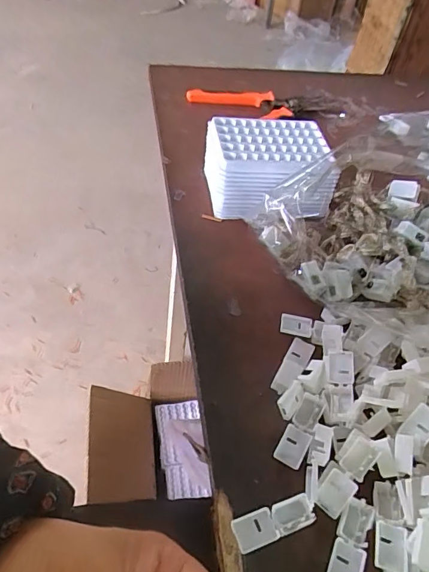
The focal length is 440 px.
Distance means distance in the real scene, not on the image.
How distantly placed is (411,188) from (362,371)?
0.618 ft

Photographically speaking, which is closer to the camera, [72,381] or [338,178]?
[338,178]

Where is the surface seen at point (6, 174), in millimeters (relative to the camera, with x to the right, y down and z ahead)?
(-793, -426, 1691)

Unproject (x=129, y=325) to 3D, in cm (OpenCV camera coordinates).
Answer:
(-24.3, 11.2, 126.5)

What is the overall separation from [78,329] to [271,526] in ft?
3.343

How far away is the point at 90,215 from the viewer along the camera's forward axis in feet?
5.011

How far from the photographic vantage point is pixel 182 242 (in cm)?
45.9

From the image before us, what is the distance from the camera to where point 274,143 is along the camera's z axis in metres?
0.478

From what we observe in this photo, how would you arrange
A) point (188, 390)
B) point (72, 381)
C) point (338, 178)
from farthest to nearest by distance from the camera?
point (72, 381) → point (188, 390) → point (338, 178)

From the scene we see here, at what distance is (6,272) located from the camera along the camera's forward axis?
131.3 centimetres

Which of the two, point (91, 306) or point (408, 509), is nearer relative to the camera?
point (408, 509)

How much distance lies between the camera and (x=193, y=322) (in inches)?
15.71

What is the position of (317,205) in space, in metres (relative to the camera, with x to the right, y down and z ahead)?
(0.109, -0.085, 0.469)

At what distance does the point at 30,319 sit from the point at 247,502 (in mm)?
1050

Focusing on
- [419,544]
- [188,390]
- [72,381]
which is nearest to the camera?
[419,544]

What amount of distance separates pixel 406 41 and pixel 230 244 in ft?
3.767

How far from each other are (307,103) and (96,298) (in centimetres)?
87.7

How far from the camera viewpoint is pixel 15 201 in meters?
1.570

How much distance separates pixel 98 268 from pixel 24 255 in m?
0.230

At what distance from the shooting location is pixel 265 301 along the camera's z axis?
414mm

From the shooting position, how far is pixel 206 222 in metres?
0.482

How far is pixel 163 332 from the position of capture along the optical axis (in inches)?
49.26

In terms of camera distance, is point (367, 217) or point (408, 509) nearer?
point (408, 509)
